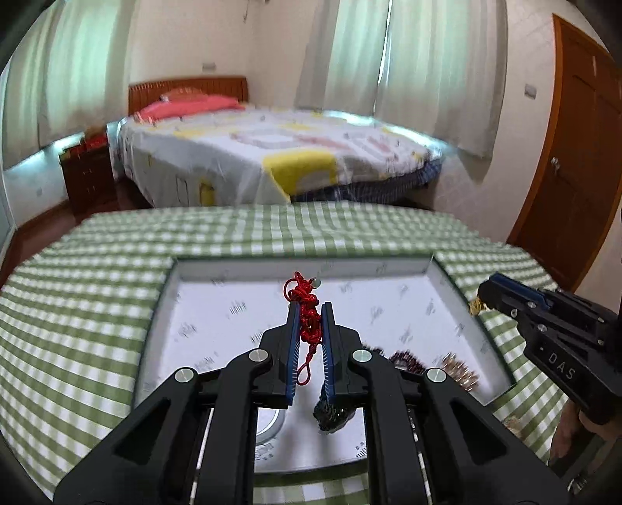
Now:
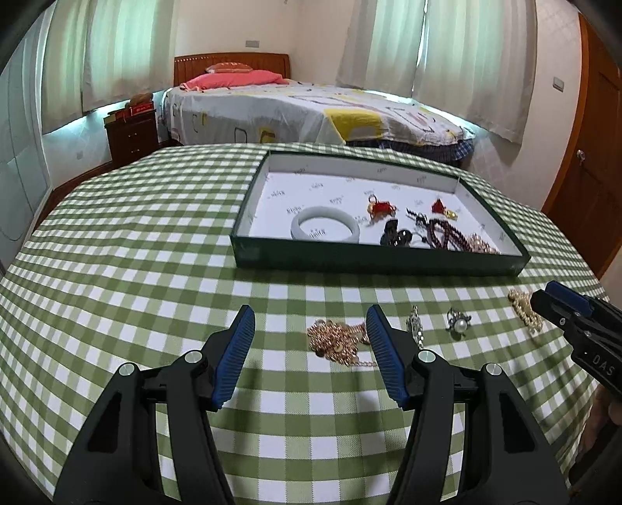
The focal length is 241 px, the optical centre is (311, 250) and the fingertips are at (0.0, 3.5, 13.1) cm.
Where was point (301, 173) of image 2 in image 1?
[220, 281]
